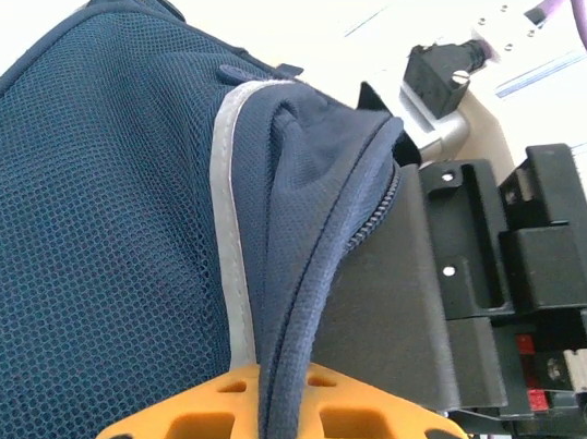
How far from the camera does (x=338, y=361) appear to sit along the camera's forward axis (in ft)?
0.310

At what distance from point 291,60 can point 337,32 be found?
14.8cm

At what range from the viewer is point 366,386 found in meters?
0.078

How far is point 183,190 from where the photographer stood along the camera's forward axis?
147 mm

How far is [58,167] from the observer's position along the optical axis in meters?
0.150

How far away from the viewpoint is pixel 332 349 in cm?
9.6

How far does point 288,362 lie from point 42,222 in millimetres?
117

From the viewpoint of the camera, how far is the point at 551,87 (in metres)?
0.555

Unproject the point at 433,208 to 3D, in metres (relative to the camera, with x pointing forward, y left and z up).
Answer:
(0.105, -0.034, 0.003)

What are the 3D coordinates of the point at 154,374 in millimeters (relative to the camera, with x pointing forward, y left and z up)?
(129, 43, -48)

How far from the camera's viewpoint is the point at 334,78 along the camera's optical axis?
1.708 ft

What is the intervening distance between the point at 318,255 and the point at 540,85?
23.73 inches

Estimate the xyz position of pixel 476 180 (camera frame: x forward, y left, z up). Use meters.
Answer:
(0.104, -0.043, 0.009)

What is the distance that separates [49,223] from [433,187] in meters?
0.124

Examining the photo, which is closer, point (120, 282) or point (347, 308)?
point (347, 308)

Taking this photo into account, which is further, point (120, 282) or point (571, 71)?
point (571, 71)

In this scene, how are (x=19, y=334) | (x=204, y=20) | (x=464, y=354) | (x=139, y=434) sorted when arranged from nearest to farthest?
(x=139, y=434) < (x=464, y=354) < (x=19, y=334) < (x=204, y=20)

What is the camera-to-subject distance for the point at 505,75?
0.572 metres

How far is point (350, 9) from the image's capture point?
24.59 inches

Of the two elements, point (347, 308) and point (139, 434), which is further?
point (347, 308)

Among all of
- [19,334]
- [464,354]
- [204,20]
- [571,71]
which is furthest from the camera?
[571,71]

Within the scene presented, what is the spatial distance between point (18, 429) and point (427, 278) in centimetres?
12.2

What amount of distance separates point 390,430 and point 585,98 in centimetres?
61.7
